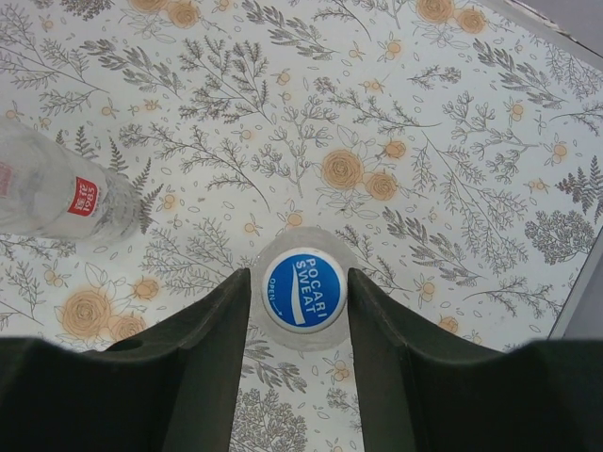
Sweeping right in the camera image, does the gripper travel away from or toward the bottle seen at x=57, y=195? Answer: Away from.
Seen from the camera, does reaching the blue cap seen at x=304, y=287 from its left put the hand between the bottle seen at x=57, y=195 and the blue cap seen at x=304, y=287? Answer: Yes.
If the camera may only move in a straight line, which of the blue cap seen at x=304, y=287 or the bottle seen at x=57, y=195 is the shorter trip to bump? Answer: The blue cap.
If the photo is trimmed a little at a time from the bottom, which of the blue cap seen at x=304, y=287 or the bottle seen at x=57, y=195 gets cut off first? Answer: The blue cap.
